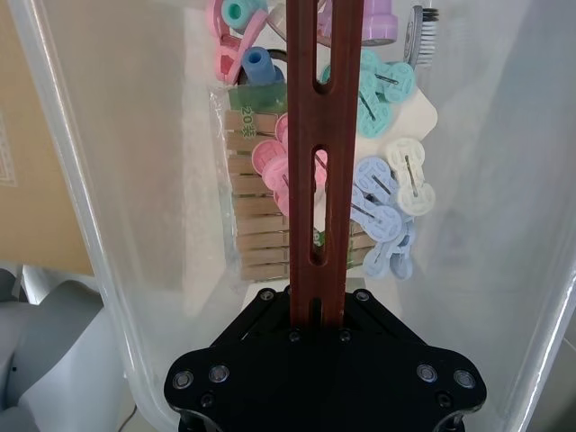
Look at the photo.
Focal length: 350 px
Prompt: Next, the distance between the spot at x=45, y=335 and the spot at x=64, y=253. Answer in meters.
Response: Around 0.122 m

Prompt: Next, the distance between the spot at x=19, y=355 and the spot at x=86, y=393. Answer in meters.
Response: Around 0.127 m

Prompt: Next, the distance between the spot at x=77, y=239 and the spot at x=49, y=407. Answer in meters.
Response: Around 0.250 m

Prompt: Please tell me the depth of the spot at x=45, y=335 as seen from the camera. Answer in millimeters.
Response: Around 506 mm

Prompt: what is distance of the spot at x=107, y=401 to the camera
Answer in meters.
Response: Around 0.634 m

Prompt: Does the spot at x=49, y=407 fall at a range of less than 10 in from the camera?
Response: No

